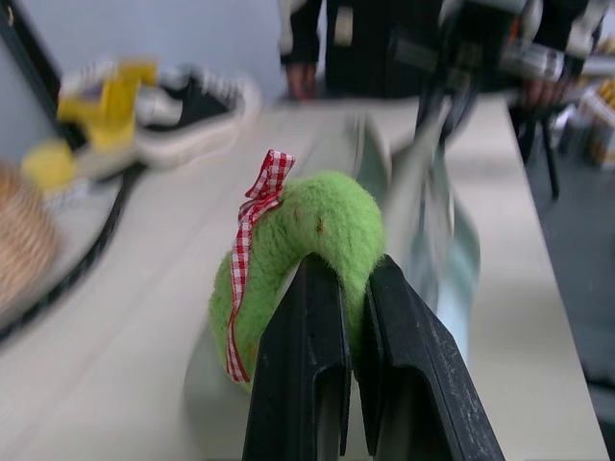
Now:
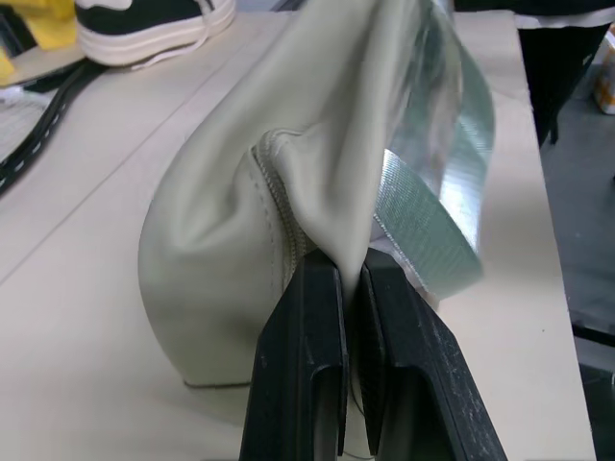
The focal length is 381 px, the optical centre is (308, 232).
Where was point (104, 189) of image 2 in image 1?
[169, 278]
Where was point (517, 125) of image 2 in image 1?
[516, 207]
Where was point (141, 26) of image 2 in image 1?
[187, 133]
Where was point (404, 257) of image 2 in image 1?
hidden
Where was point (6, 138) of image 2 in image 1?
[79, 234]
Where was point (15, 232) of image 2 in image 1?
[99, 319]
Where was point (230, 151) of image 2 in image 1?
hidden
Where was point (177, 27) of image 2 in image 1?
[215, 130]
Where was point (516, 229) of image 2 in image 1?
[526, 301]
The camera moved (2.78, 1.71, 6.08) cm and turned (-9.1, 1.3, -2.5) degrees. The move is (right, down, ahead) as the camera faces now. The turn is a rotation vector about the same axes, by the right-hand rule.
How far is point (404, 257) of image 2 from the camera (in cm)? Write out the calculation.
In image 1: hidden, so can't triangulate
Estimated depth ~ 11.4 cm
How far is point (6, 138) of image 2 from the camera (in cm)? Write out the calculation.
In image 1: (79, 234)
Lens distortion: too large to triangulate
Estimated depth ~ 41.5 cm
